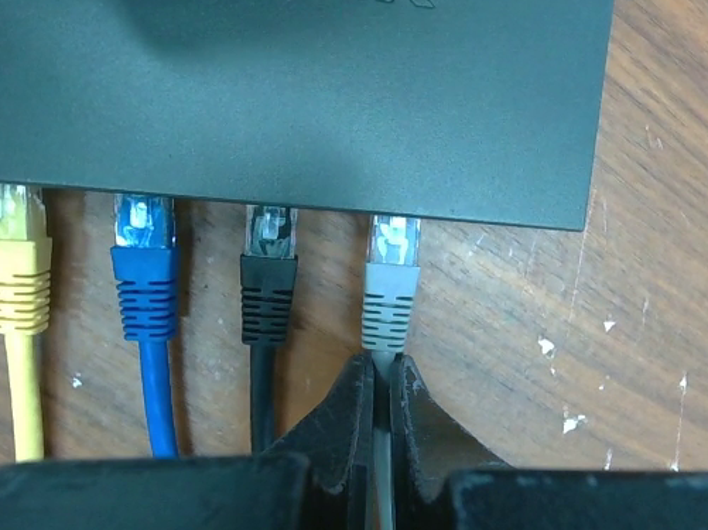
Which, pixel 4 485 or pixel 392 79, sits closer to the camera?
pixel 4 485

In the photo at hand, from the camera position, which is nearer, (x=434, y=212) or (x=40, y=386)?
(x=434, y=212)

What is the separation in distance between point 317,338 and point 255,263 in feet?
0.10

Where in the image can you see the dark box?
[279, 78]

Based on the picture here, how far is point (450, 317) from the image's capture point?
5.99 inches

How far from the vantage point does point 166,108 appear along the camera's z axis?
117 mm

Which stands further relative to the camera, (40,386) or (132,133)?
(40,386)

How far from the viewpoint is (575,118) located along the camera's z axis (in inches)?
4.85

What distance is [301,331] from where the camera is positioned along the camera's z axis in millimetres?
149

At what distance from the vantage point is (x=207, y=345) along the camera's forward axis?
0.15 metres

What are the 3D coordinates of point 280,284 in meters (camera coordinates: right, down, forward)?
(-0.018, 0.005, 0.136)

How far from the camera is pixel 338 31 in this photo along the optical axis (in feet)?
0.39

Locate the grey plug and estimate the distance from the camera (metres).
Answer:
[390, 283], 0.132 metres

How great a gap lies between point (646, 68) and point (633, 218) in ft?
0.13

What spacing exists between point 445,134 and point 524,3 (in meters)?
0.03

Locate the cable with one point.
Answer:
[383,424]

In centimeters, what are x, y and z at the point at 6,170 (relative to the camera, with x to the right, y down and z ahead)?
(-7.0, -1.9, 11.7)

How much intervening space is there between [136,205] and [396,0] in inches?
2.80

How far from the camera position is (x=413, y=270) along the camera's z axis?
0.13 m

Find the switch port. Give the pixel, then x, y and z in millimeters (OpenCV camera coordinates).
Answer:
[394, 205], at (9, -13, 123)

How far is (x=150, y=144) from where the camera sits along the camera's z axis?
11.8 cm
